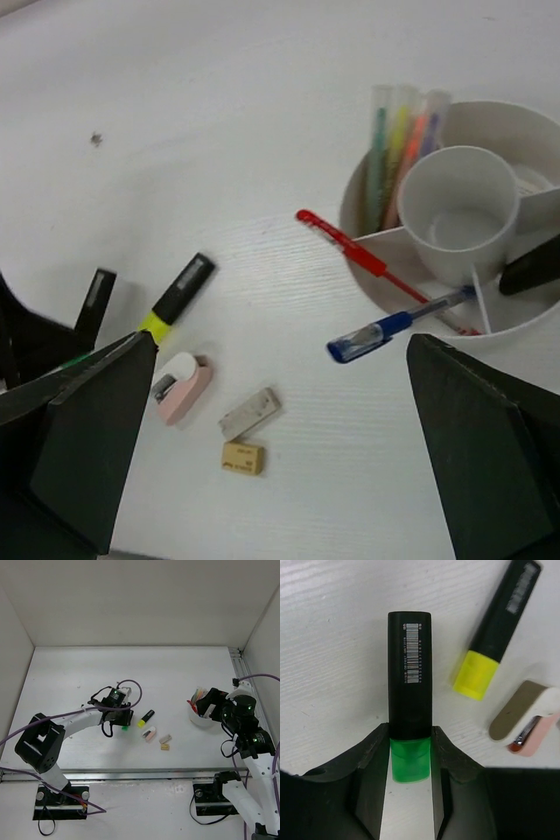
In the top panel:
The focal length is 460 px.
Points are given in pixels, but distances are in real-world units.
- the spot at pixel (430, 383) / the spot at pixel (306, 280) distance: 27.6cm.
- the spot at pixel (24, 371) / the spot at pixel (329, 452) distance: 25.9cm.
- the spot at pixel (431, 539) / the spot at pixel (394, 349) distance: 13.5cm.
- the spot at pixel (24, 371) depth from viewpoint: 37.9cm.
